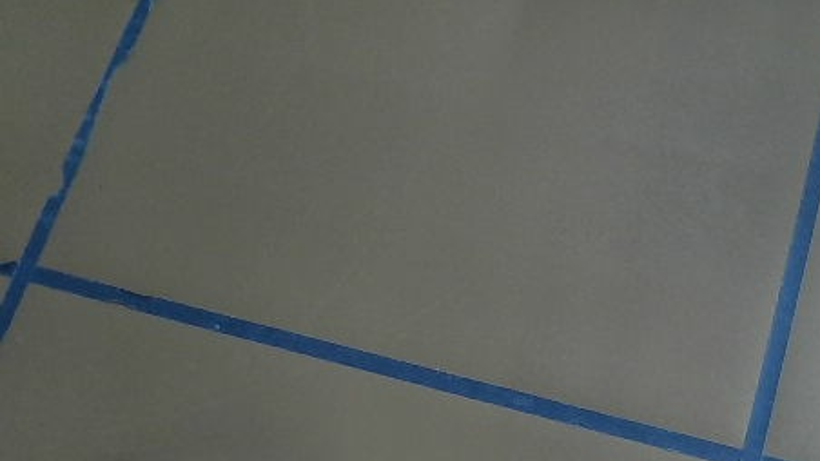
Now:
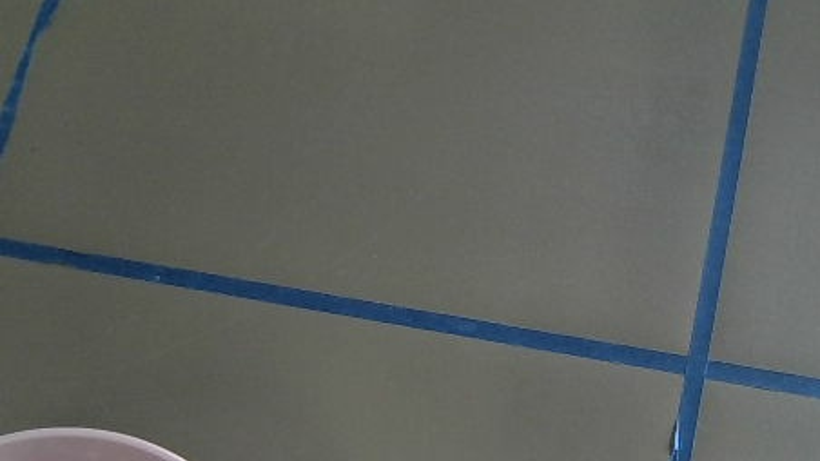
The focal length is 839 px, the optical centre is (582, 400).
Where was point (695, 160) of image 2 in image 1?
[762, 252]
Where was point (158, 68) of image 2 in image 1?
[233, 113]
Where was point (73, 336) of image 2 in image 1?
[129, 380]
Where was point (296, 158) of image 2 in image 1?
[365, 217]
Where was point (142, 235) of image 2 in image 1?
[205, 282]
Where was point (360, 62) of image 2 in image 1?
[434, 125]
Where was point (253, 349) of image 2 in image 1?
[308, 407]
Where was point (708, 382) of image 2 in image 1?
out of view
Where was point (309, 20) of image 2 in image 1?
[386, 78]
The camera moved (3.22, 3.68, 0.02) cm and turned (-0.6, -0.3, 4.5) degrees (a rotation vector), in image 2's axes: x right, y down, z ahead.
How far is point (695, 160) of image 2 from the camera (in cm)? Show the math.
Match in image 1: (762, 252)
Lens distortion: small
With the camera's turn undone = (762, 252) rotated by (0.6, 0.3, -4.5) degrees = (754, 229)
Shift in y = 229 − 160 = 69 px
Pixels from centre = 229 − 400 = -171 px
Depth = (focal length × move down − pixels from centre × move ahead) / shift = (839 × 3.68 − (-171) × 0.02) / 69 = (3087.52 − (-3.42)) / 69 = 3090.94 / 69 = 44.8 cm
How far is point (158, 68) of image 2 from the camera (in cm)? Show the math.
Match in image 1: (233, 113)
Lens distortion: small
With the camera's turn undone = (233, 113) rotated by (0.6, 0.3, -4.5) degrees = (215, 132)
Shift in y = 132 − 68 = 64 px
Pixels from centre = 132 − 400 = -268 px
Depth = (focal length × move down − pixels from centre × move ahead) / shift = (839 × 3.68 − (-268) × 0.02) / 64 = (3087.52 − (-5.36)) / 64 = 3092.88 / 64 = 48.3 cm
